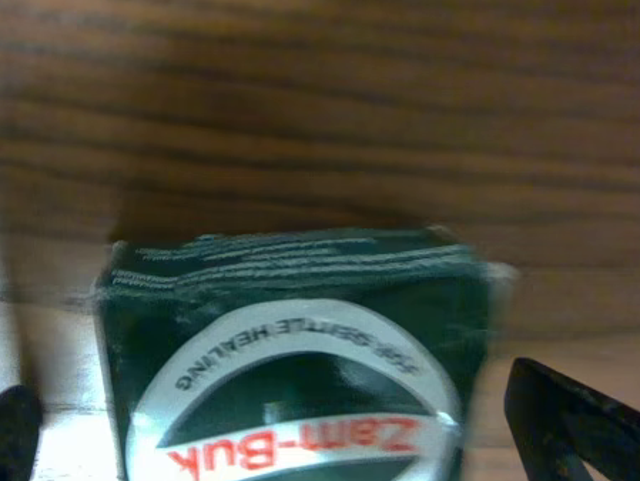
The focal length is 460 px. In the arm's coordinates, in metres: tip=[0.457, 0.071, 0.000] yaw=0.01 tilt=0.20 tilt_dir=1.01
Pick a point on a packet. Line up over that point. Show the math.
Packet: pixel (295, 340)
Spot straight below the gripper: (254, 413)
Error right in the picture ~ 0.004 m
Error up in the picture ~ 0.024 m
Picture right, in the arm's axes = (cos(yaw), sin(yaw)) = (cos(0.01), sin(0.01)) = (1.000, 0.010)
Picture up, in the arm's axes = (-sin(yaw), cos(yaw)) = (-0.010, 1.000)
Move = error right * picture right + error up * picture up = 0.004 * (1.000, 0.010) + 0.024 * (-0.010, 1.000) = (0.004, 0.024) m
New position = tip + move = (0.457, 0.071) + (0.004, 0.024) = (0.461, 0.095) m
Length of the move = sqrt(0.004**2 + 0.024**2) = 0.024 m
Lined up to begin with (within 0.02 m)? 0.024 >= 0.02, so no
